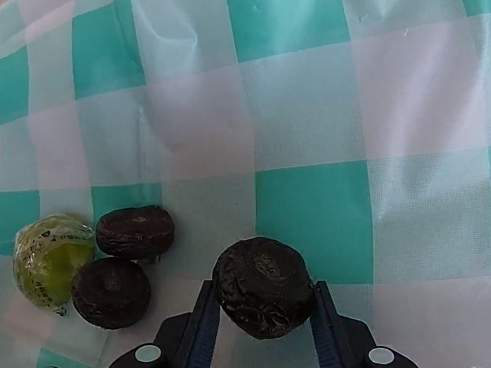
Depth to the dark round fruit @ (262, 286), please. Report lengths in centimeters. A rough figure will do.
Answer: 11
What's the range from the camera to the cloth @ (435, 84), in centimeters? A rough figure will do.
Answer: 12
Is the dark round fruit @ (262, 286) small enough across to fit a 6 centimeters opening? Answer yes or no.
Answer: yes
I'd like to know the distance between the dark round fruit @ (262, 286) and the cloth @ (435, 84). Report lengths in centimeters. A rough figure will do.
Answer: 11
